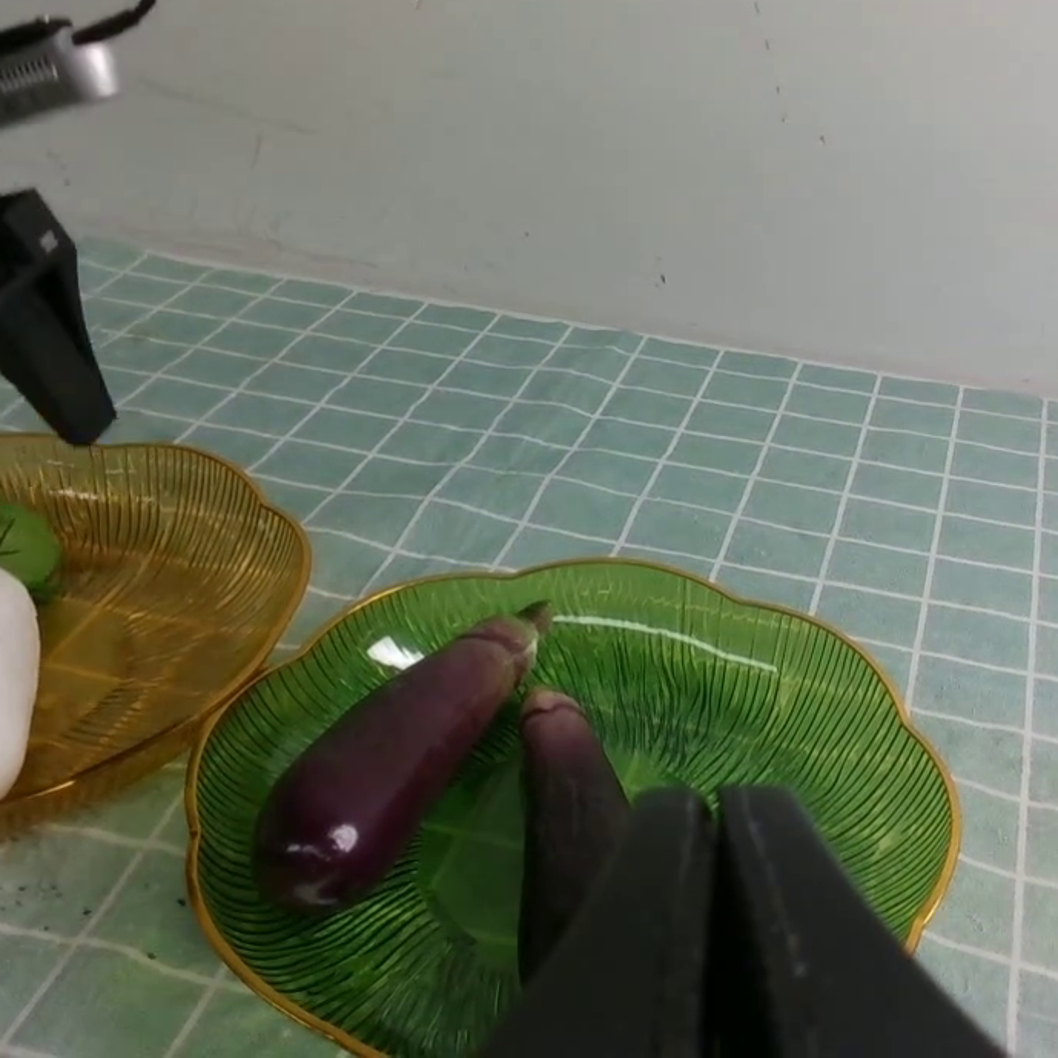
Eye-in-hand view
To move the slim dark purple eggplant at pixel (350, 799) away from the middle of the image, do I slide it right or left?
left
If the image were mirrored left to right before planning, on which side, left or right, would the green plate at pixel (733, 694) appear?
left
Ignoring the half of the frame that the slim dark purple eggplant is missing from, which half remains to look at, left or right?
left
